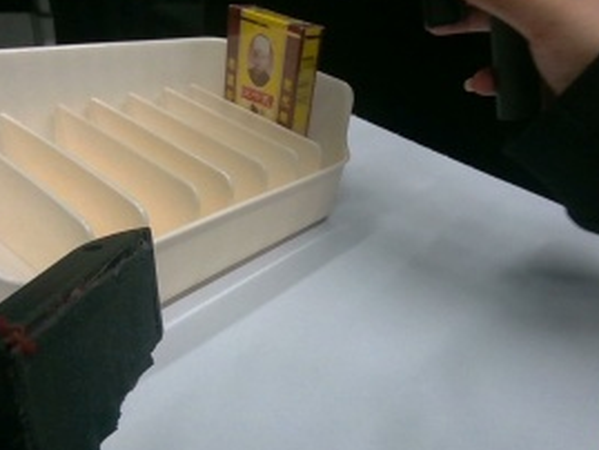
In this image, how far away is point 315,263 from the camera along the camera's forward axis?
1.005ft

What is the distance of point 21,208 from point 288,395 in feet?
0.50

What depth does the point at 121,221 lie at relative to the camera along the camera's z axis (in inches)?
9.05

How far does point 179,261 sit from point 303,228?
11.5 centimetres

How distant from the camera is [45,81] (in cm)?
29.0

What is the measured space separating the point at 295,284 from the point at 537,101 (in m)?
0.17

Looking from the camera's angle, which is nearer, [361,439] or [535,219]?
[361,439]

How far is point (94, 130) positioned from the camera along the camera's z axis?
0.913 ft

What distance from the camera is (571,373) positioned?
0.25m

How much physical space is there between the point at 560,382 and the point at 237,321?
0.18 meters

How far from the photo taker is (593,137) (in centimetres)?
22.3

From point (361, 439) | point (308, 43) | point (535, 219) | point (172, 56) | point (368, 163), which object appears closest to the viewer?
point (361, 439)

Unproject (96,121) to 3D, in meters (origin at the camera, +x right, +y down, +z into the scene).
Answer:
(-0.122, -0.063, 0.307)

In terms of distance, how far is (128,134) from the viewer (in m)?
0.29

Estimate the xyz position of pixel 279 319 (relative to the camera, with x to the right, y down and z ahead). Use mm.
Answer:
(-10, 51, 260)

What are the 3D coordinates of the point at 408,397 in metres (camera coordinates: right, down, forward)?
(0.053, 0.083, 0.226)

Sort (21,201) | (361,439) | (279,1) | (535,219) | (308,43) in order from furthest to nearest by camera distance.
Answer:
(279,1)
(535,219)
(308,43)
(21,201)
(361,439)

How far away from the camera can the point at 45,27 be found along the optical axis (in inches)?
63.92

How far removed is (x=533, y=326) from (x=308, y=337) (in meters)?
0.14

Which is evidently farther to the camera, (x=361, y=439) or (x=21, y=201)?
(x=21, y=201)

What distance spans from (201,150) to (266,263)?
78 millimetres

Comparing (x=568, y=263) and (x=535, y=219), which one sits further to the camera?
(x=535, y=219)

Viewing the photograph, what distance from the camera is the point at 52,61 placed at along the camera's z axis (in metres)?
0.29
